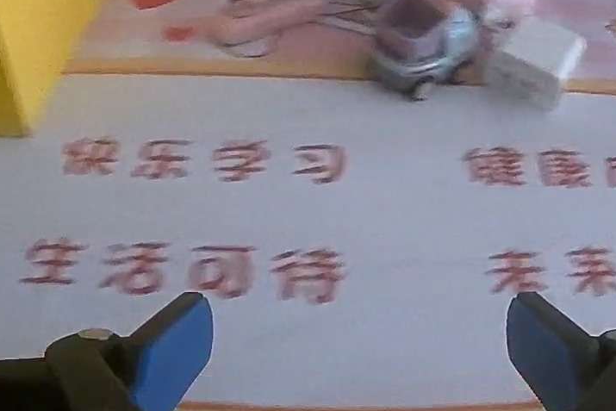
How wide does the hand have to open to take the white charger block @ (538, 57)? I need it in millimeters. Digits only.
41
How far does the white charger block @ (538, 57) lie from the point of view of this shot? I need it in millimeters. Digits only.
336
